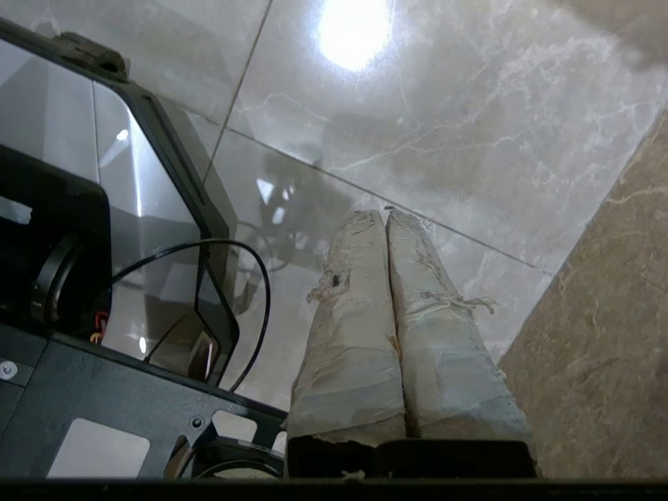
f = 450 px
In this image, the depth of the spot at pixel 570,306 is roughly 670 mm.
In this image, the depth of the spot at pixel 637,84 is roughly 624 mm.
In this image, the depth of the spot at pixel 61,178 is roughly 423 mm.
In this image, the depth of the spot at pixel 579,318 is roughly 640 mm.
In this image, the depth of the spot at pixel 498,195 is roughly 674 mm.
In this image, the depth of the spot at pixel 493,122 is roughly 638 mm.
